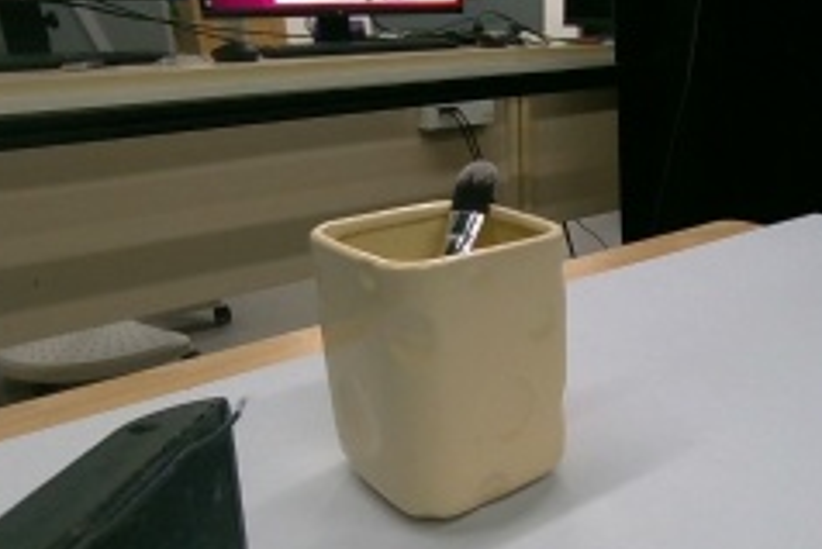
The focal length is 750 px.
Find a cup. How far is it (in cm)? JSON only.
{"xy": [443, 360], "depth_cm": 26.5}
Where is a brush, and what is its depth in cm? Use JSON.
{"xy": [467, 208], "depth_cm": 32.2}
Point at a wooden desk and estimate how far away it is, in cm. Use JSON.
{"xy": [181, 157], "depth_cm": 133.5}
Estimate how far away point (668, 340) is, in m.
0.468
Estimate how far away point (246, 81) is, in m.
1.202
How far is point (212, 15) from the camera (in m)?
1.646
